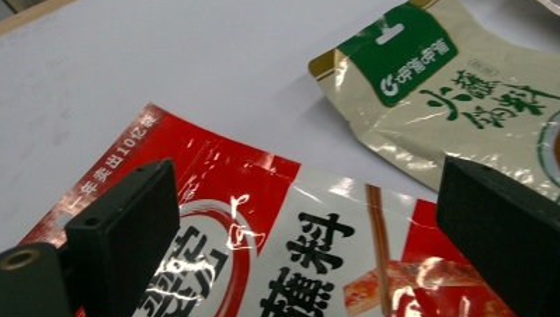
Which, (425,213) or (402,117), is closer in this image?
(425,213)

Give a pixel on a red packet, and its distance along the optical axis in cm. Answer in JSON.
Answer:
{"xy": [292, 244], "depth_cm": 13.8}

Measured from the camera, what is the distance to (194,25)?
254mm

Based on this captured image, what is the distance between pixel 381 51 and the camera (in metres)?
0.183

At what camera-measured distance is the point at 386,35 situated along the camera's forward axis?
18.6cm

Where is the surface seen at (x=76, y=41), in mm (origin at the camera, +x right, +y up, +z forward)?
(-182, 105, 265)

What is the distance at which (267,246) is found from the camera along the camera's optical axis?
141 mm

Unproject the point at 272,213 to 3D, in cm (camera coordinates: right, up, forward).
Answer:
(-0.4, -2.7, 14.9)

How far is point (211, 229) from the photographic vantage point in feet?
0.489

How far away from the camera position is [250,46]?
0.752ft

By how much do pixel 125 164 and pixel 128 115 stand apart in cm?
5.6

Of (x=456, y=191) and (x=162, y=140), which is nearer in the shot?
(x=456, y=191)

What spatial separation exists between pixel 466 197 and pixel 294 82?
0.463 ft

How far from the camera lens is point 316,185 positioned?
0.153 meters

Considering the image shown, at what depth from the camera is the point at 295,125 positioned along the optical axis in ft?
0.600

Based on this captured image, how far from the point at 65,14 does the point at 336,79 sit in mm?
292

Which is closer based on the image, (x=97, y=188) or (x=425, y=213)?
(x=425, y=213)

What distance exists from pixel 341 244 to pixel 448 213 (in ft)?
0.168
